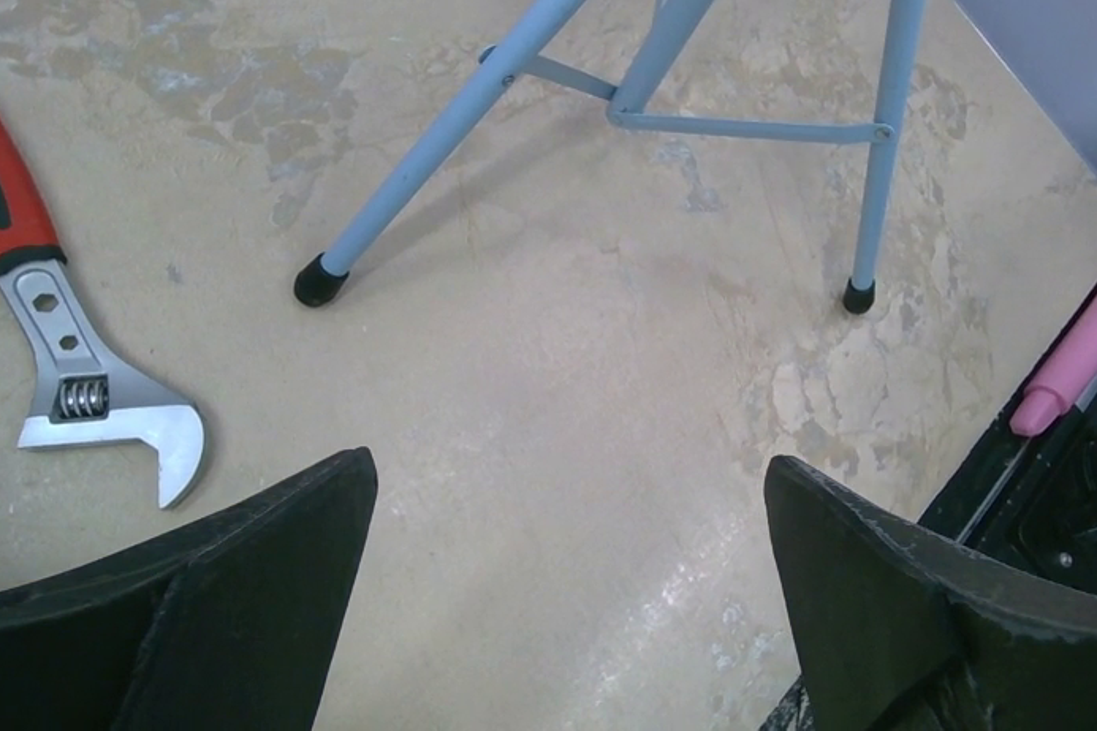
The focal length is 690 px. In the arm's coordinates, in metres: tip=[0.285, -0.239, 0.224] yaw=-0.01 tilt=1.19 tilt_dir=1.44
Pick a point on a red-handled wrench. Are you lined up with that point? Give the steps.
Red-handled wrench: pixel (102, 405)
Going straight down, the gripper lands at: (456, 536)
Gap right in the image ≈ -0.157 m
Gap up in the image ≈ 0.048 m
Image right, in the arm's axes = (cos(yaw), sin(yaw)) = (cos(-0.01), sin(-0.01)) = (1.000, -0.010)
Image up, in the arm's axes = (-sin(yaw), cos(yaw)) = (0.010, 1.000)
Move = gap right × image right + gap up × image up = -0.157 × (1.000, -0.010) + 0.048 × (0.010, 1.000) = (-0.157, 0.050) m
New position = tip + move = (0.285, -0.239) + (-0.157, 0.050) = (0.128, -0.189) m
Distance to move = √((-0.157)² + 0.050²) = 0.165 m
Lined up (within 0.02 m)? 0.165 ≥ 0.02, so no
